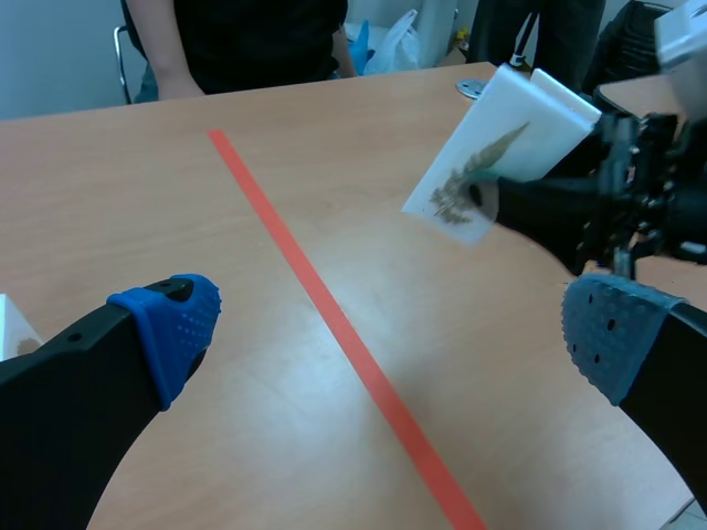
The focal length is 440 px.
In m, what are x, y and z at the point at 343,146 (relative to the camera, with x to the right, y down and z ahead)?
(-0.019, -0.168, 0.569)

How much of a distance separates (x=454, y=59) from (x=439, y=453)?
2092mm

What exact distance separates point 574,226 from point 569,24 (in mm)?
1470

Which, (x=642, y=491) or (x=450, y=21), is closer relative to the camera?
(x=642, y=491)

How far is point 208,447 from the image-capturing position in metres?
0.30

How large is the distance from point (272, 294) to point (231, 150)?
23.0 centimetres

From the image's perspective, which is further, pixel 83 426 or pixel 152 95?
pixel 152 95

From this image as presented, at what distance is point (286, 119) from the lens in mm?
593

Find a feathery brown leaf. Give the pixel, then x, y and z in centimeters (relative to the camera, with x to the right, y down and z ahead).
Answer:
[478,165], at (6.9, -6.2, 24.6)

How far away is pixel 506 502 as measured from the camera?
0.995ft

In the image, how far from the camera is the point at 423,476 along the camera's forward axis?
12.12 inches

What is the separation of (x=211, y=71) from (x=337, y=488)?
30.52 inches

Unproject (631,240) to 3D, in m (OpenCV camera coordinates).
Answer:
(0.139, -0.017, 0.219)

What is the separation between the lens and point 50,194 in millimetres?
441

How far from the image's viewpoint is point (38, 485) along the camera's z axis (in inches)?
2.47

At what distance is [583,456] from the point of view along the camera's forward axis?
0.33m

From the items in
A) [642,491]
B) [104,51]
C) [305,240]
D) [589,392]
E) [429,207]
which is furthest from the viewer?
[104,51]

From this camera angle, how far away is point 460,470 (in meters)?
0.31
